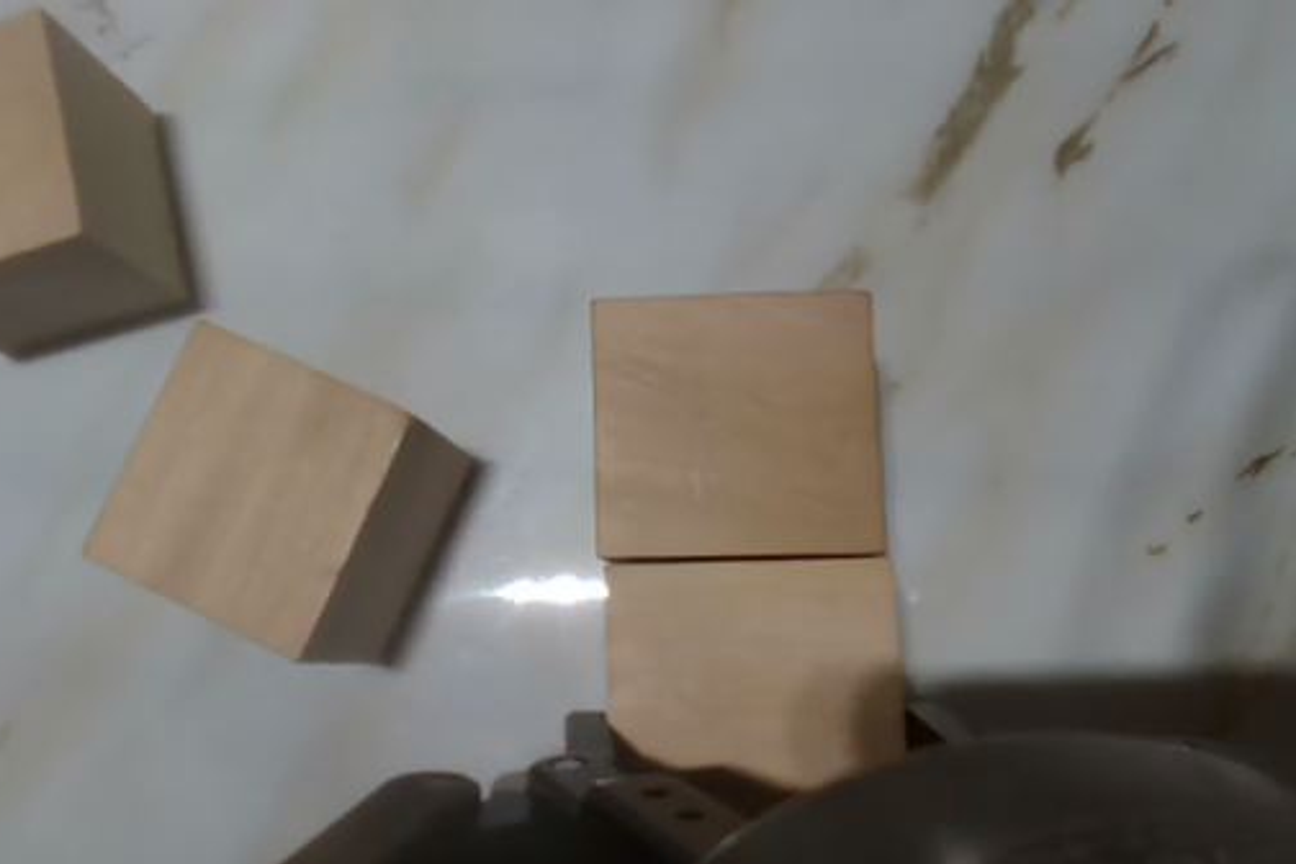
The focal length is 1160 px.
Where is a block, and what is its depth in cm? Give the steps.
Position in the image: (757, 675)
Edge pixels: (607, 681), (902, 672)
Size in the image = sqrt((902 - 607)^2 + (681 - 672)^2) = 295 px
Real size ≈ 5.0 cm
Depth = focal length * real size / size in the image = 1160 * 5.0 / 295 = 19.7 cm
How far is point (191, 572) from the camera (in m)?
0.215
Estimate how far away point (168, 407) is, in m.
0.221
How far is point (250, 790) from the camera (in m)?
0.257
